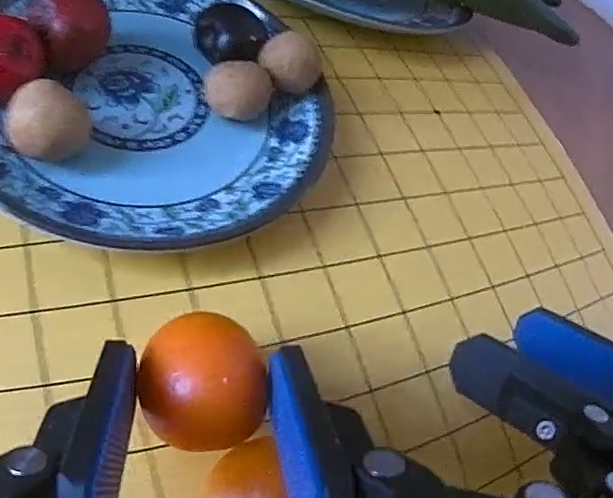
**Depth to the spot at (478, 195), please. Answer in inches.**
9.2 inches.

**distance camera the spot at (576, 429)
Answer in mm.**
115 millimeters.

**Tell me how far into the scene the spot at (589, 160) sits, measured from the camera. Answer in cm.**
29.8 centimeters.

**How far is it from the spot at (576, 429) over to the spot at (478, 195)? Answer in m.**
0.137 meters.

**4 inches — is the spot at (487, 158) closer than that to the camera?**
No.

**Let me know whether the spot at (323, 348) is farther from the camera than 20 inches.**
No.

